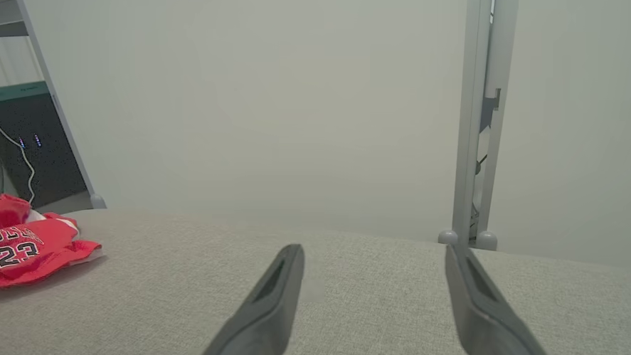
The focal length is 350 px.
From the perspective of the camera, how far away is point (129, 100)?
0.896 m

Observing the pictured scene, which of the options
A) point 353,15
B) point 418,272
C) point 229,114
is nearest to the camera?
point 418,272

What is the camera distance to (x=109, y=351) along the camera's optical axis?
0.260 metres

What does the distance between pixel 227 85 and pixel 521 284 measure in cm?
65.9

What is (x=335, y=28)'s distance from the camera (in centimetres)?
63.2

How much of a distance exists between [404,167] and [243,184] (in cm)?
37.5

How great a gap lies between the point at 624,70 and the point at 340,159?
0.479 meters

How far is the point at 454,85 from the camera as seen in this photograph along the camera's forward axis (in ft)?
1.870

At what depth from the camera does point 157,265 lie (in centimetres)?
38.0

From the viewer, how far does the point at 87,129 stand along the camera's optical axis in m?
0.994

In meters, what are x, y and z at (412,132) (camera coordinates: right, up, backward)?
(0.174, 0.081, -0.624)

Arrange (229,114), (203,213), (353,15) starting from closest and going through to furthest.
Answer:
1. (353,15)
2. (229,114)
3. (203,213)

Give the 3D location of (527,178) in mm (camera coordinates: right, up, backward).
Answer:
(367, 1, -567)

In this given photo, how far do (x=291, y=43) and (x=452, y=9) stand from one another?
28.4 centimetres

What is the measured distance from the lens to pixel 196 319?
0.928ft

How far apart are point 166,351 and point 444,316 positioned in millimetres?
206

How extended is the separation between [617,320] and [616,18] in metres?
0.441

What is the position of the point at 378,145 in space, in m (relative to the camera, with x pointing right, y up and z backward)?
(0.119, 0.060, -0.660)

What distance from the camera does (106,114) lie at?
0.946 m

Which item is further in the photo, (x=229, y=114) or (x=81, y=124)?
(x=81, y=124)

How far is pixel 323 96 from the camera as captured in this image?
0.680 m

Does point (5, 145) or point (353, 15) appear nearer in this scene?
point (353, 15)

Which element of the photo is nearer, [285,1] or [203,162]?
[285,1]
